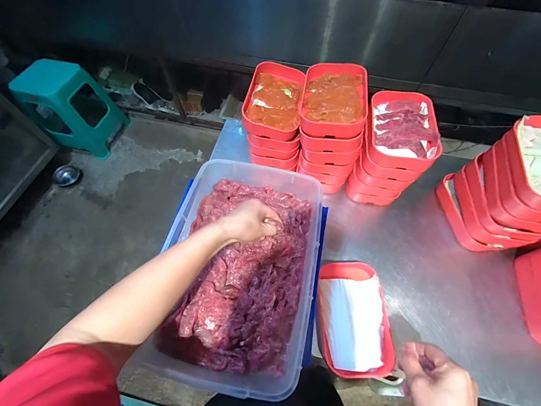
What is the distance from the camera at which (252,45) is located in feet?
7.55

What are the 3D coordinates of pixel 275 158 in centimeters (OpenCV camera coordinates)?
(1.1, -10.5, 57.4)

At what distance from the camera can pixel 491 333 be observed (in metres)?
0.46

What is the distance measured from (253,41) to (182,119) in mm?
1208

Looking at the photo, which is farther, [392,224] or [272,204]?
[392,224]

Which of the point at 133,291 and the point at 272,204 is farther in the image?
the point at 272,204

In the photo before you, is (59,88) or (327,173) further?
(59,88)

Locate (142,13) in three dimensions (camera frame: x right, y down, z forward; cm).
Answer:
(-86.5, -127.9, 162.3)

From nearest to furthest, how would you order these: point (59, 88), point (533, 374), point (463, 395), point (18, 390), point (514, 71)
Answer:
1. point (18, 390)
2. point (463, 395)
3. point (533, 374)
4. point (514, 71)
5. point (59, 88)

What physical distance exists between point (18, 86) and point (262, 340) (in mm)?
1834

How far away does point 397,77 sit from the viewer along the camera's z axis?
117.5 cm

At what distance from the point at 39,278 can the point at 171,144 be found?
1.07m

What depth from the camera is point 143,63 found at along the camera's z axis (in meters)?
1.73

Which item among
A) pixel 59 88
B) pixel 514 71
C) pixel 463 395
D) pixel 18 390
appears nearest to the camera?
pixel 18 390

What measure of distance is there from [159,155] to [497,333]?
1811 mm

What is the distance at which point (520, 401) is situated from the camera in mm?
412

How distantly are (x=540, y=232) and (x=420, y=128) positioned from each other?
296mm

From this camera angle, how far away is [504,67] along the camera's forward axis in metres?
1.05

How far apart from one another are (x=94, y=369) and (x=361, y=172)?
521 mm

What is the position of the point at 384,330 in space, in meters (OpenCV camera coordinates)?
(0.210, 0.234, 0.441)

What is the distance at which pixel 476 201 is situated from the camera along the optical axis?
19.96 inches

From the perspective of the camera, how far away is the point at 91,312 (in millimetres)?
271

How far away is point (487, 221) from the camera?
48.5 centimetres
